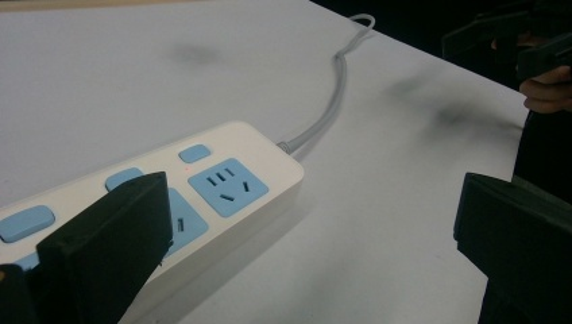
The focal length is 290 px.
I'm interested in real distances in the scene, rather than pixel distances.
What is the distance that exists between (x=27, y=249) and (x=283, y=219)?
5.11 inches

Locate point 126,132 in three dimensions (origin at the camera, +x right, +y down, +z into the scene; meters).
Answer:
(-0.122, -0.022, 0.222)

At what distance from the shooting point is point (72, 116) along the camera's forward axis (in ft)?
0.728

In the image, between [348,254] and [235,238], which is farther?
[348,254]

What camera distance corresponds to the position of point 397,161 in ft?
0.886

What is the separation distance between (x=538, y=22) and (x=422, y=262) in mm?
262

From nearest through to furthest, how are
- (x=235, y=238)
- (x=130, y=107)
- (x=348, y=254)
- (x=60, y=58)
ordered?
(x=235, y=238)
(x=348, y=254)
(x=130, y=107)
(x=60, y=58)

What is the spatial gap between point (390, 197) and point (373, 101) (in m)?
0.150

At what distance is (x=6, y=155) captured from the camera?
18.5 centimetres

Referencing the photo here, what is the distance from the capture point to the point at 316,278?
0.170 m

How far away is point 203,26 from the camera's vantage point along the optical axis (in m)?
0.397

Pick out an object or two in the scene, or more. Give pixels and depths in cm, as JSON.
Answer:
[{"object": "strip", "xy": [221, 182], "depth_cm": 17.0}]

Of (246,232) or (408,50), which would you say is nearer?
(246,232)

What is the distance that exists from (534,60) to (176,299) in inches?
11.63

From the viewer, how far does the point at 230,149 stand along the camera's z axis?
0.632 ft

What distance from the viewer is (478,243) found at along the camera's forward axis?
0.244 ft

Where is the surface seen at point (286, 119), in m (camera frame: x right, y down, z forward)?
(0.000, -0.041, 0.281)

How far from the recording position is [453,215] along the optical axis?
0.768 feet
